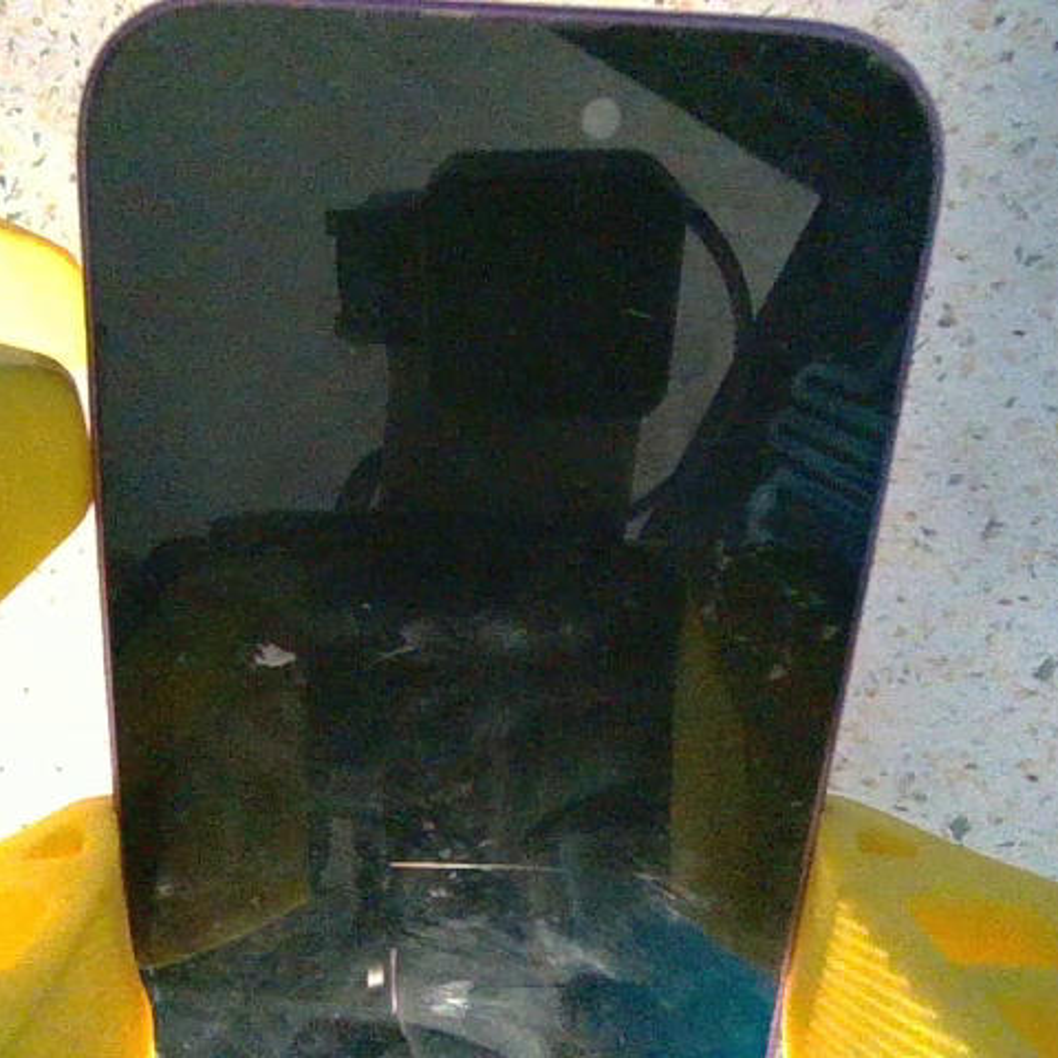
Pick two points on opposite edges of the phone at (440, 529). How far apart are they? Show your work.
Actual size: about 6.9 cm
Opposite edges: (101, 527), (870, 533)
Apparent size = sqrt((870 - 101)^2 + (533 - 527)^2) = 769 px
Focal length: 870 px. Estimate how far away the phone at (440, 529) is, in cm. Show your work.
Depth = focal length * actual size / apparent size = 870 * 6.9 / 769 = 7.8 cm
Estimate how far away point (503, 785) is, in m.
0.085
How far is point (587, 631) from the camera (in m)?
0.081
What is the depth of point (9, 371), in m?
0.067
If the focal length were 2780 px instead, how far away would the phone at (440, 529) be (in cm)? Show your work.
Depth = focal length * actual size / apparent size = 2780 * 6.9 / 769 = 24.9 cm
